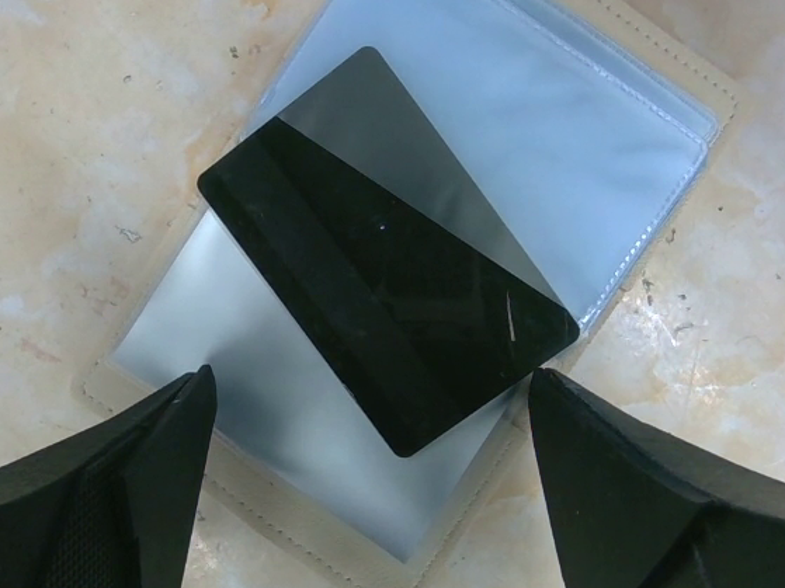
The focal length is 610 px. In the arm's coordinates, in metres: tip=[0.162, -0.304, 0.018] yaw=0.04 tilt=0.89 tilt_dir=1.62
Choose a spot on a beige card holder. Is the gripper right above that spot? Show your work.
Beige card holder: at (386, 580)
Spot straight below the gripper: (369, 384)
Gap right in the picture ≈ 0.005 m
Gap up in the picture ≈ -0.052 m
Picture right, in the arm's axes = (cos(yaw), sin(yaw)) = (cos(0.04), sin(0.04)) = (0.999, 0.040)
Picture up, in the arm's axes = (-sin(yaw), cos(yaw)) = (-0.040, 0.999)
Move = gap right × picture right + gap up × picture up = 0.005 × (0.999, 0.040) + (-0.052) × (-0.040, 0.999) = (0.007, -0.052) m
Target = tip + move = (0.162, -0.304) + (0.007, -0.052) = (0.169, -0.356) m
Length of the move = √(0.007² + (-0.052)²) = 0.052 m
Lined up (within 0.02 m)? 0.052 ≥ 0.02, so no
